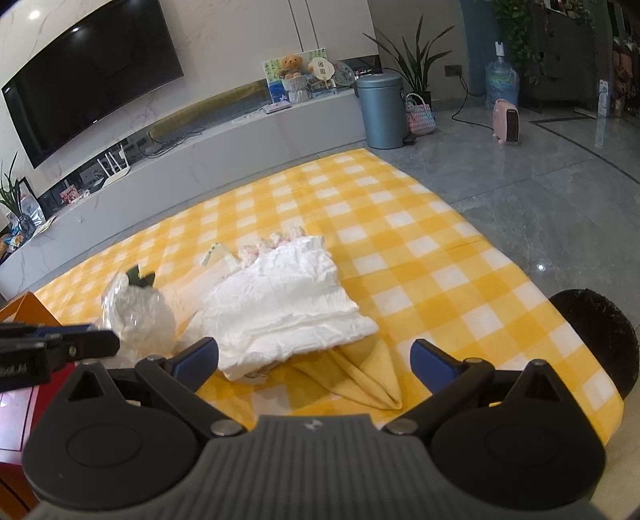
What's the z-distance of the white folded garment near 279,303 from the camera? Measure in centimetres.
Around 22.4 centimetres.
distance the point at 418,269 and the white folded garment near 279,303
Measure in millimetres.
Around 144 millimetres.
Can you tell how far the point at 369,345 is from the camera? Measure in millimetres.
Around 220 millimetres.
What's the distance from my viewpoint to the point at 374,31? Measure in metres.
Around 1.451 metres.
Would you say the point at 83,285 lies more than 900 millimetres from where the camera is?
No.
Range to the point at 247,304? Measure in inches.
Around 8.7 inches.
